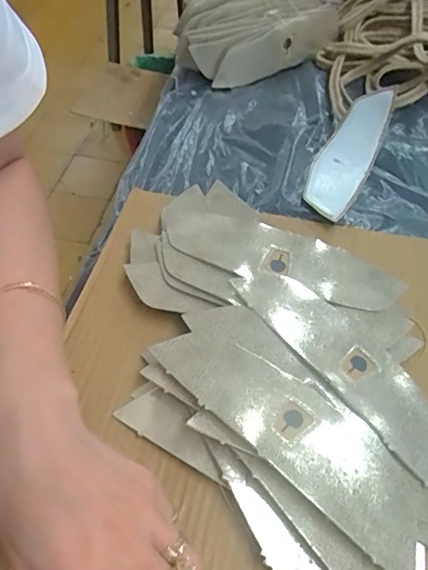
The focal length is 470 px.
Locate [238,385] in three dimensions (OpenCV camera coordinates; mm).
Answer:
(15, 61, 282)

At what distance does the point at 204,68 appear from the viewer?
0.52 meters

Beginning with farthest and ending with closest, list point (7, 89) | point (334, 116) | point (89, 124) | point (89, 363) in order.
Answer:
point (89, 124)
point (334, 116)
point (89, 363)
point (7, 89)

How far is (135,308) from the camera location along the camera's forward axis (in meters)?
0.35

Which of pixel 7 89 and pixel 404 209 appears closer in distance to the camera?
pixel 7 89

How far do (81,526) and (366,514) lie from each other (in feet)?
0.48

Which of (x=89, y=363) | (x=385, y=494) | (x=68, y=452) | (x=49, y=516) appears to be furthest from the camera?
(x=89, y=363)

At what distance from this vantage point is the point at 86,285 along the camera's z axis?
14.41 inches

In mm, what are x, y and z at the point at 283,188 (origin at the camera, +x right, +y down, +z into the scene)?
(62, -85, 431)

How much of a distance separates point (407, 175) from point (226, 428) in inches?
12.18

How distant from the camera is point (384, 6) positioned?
21.67 inches

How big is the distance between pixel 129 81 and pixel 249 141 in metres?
0.89

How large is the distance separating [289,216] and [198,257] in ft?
0.35

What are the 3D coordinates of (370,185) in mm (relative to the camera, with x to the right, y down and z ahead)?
(143, -90, 438)

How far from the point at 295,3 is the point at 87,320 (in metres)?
0.42

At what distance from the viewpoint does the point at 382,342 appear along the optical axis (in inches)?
12.68

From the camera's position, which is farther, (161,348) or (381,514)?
(161,348)

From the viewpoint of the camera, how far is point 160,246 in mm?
365

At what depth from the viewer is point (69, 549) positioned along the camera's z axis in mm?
195

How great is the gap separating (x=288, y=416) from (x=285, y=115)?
1.135 ft

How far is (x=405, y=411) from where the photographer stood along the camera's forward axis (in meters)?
0.29

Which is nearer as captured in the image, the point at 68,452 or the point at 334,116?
the point at 68,452

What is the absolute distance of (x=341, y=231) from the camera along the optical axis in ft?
1.31
